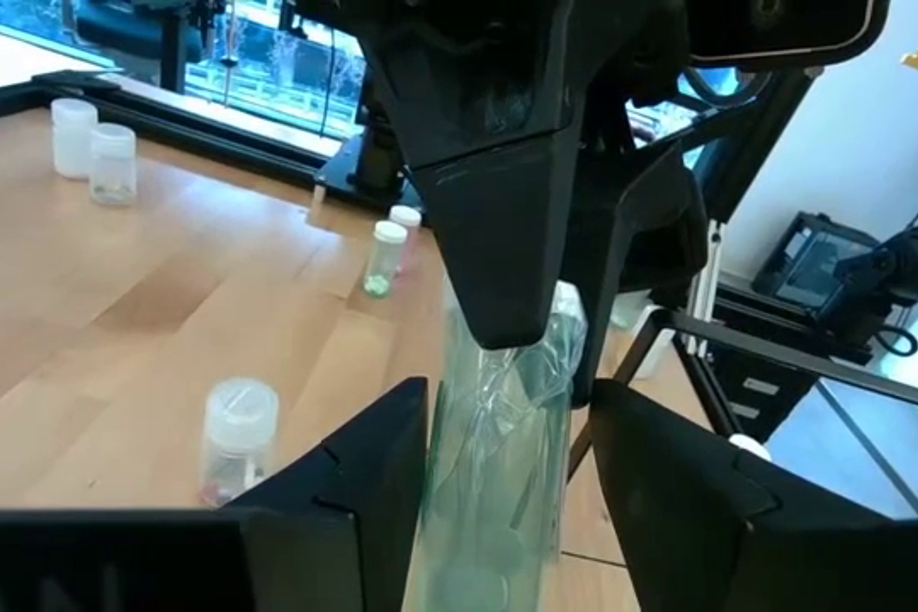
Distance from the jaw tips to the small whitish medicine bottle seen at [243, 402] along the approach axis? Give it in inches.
5.1 in
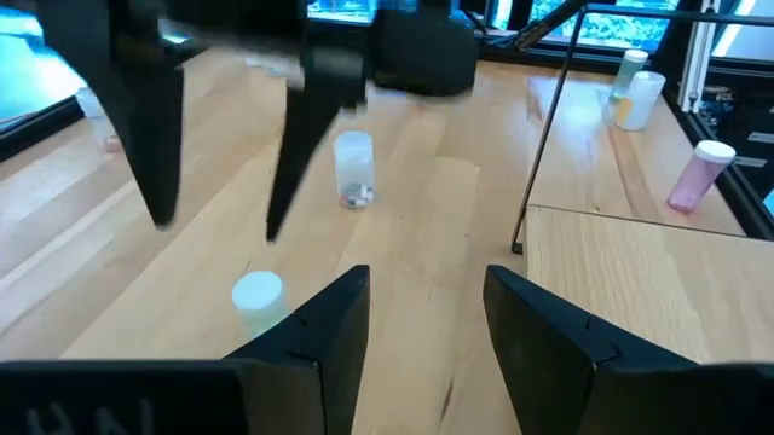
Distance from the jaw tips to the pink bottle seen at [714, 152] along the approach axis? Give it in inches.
9.0 in
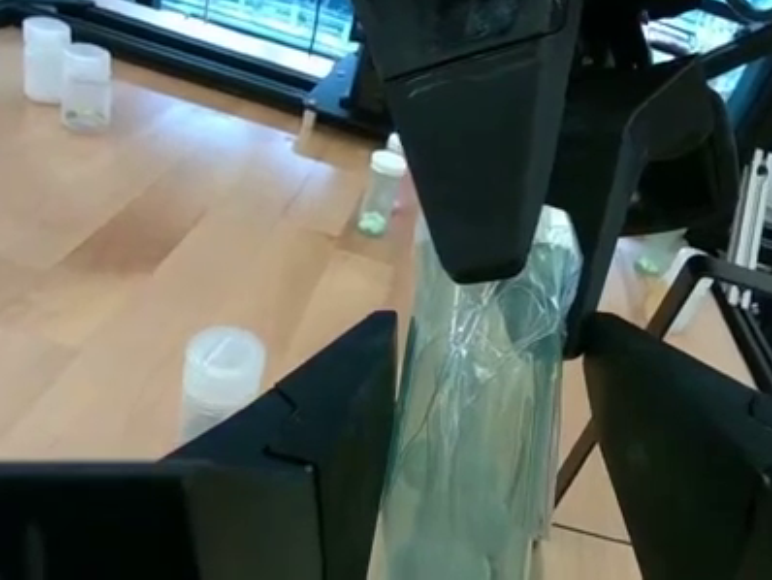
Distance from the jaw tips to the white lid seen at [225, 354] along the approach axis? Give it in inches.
5.2 in
